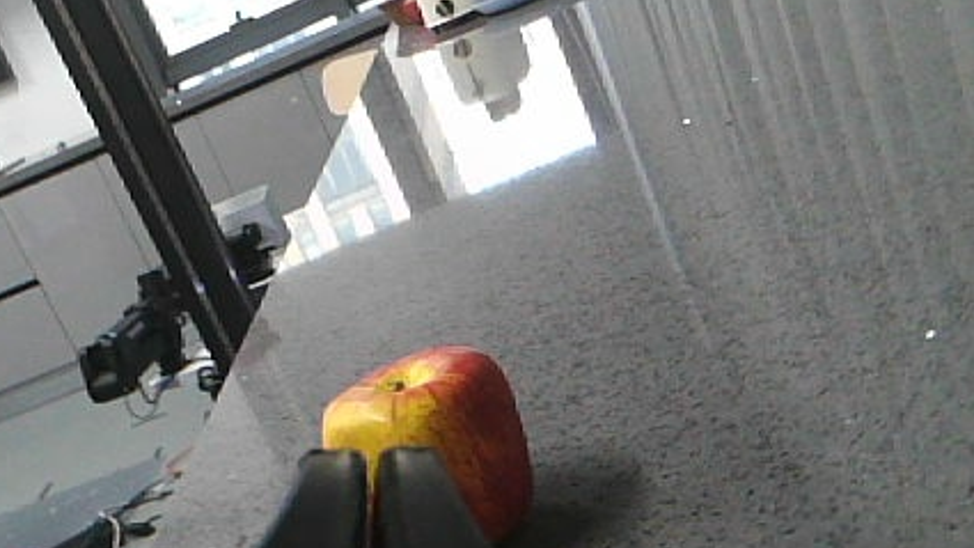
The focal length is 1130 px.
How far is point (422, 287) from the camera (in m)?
0.720
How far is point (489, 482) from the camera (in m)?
0.368
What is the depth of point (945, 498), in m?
0.318
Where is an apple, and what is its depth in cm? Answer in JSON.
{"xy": [443, 397], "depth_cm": 36.7}
